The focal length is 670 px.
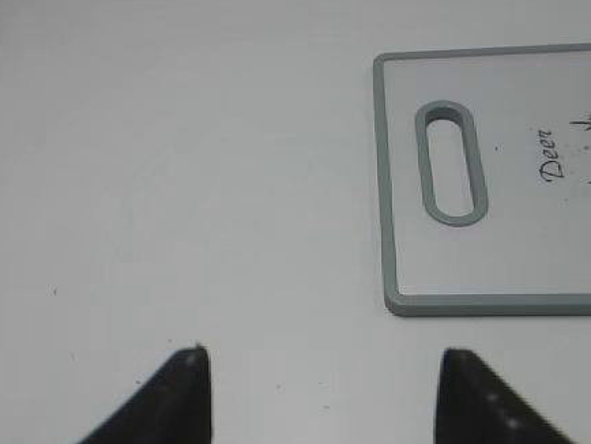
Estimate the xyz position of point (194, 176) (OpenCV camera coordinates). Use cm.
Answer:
(-7.0, -3.1, 46.0)

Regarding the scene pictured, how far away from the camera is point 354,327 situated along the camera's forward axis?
37.5 centimetres

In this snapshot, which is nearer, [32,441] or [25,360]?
[32,441]

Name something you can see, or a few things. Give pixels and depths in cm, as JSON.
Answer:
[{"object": "bare white table", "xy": [146, 187], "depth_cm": 45.9}]

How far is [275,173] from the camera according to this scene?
1.490ft

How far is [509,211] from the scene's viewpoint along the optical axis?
0.411 meters

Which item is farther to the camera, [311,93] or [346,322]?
[311,93]

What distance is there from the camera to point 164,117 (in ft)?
1.645

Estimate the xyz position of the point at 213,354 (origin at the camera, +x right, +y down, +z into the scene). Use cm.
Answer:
(-4.6, 7.4, 37.5)

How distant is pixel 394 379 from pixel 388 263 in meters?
0.072

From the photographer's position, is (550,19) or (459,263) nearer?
(459,263)

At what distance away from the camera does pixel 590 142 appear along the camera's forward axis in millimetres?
439

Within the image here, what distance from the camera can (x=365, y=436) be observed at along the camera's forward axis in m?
0.337

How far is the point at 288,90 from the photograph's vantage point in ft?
1.661

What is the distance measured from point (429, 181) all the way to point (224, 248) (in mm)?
139

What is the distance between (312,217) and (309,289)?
0.178ft

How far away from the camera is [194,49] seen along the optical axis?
0.550 m

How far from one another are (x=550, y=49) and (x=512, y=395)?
0.458 metres
